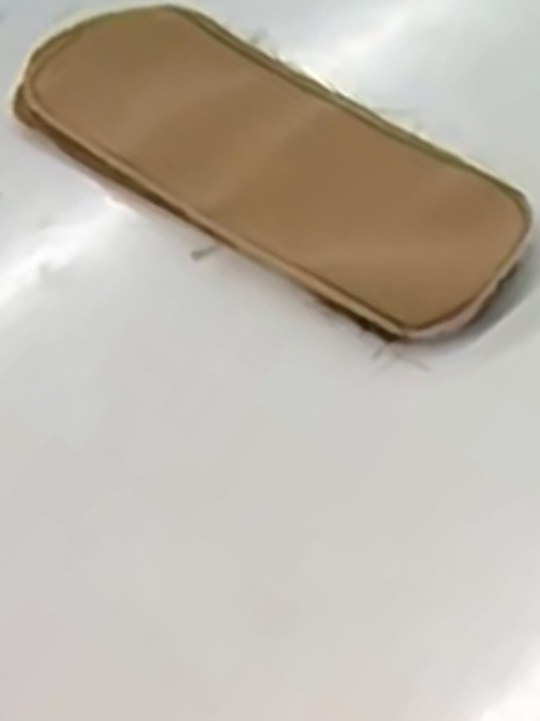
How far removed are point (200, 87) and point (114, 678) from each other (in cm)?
21.3

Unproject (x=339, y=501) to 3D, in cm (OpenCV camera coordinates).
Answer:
(1.9, 3.9, 37.8)

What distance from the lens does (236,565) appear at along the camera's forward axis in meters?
0.37

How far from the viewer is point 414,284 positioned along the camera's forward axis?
40.7 cm

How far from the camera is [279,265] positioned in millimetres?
423

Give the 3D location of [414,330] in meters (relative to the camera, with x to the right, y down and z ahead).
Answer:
(0.042, -0.009, 0.400)

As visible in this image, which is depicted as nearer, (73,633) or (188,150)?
(73,633)

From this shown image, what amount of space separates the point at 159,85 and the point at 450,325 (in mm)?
148

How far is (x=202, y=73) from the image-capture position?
18.97 inches

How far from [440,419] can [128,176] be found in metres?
0.14

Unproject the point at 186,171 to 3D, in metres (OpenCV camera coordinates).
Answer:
(-0.027, -0.062, 0.455)

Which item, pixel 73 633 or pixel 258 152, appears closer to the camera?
pixel 73 633

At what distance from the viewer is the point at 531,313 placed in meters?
0.41

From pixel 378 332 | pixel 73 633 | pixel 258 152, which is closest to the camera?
pixel 73 633

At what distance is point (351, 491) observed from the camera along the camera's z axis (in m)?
0.38

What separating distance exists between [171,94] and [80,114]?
0.105 ft

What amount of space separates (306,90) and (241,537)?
0.18 metres

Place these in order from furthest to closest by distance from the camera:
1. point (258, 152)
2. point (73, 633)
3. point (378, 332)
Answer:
point (258, 152) > point (378, 332) > point (73, 633)

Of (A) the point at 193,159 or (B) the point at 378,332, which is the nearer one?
(B) the point at 378,332

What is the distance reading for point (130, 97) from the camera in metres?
0.48

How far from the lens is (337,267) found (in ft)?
1.37

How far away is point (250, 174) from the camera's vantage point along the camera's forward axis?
451 mm

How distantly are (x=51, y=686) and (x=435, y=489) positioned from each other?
116 millimetres
